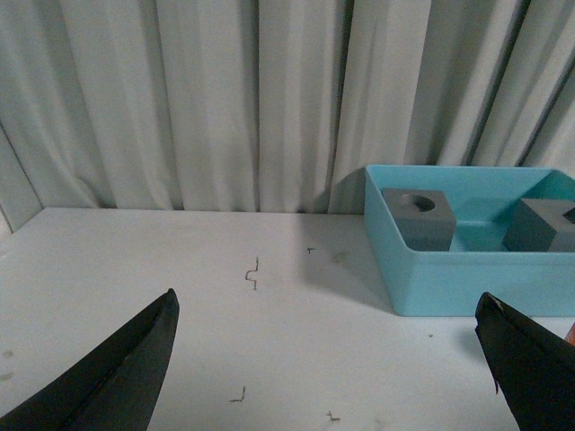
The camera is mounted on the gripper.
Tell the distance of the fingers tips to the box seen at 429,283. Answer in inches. around 13.1 inches
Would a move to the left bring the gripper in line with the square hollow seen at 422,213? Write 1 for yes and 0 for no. 0
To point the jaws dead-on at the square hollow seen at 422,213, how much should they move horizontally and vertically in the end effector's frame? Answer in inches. right by 6.7 inches, then down by 6.2 inches
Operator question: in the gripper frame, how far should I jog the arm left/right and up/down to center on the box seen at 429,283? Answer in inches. right by 5.9 inches, then down by 7.4 inches
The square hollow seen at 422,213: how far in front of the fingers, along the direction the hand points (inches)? around 13.3 inches
